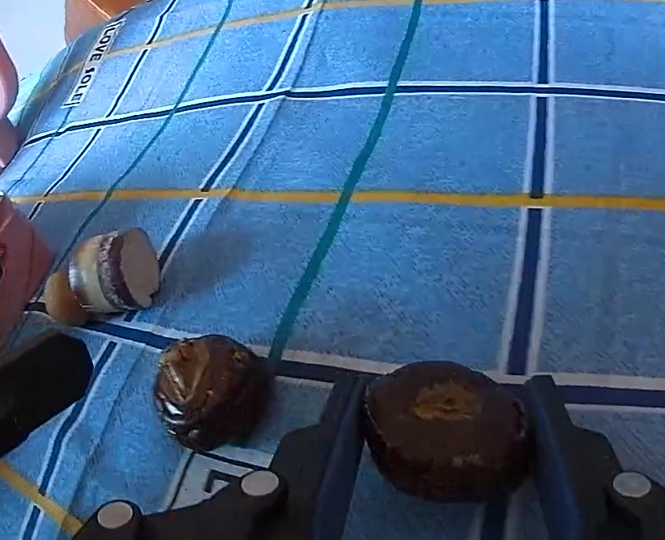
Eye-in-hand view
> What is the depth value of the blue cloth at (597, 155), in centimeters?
17.8 cm
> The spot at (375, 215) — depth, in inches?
7.7 in
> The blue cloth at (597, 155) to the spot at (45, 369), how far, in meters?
0.203 m
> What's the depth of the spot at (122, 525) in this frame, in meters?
0.071 m
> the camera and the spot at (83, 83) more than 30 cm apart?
yep
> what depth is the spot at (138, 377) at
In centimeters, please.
17.5 cm
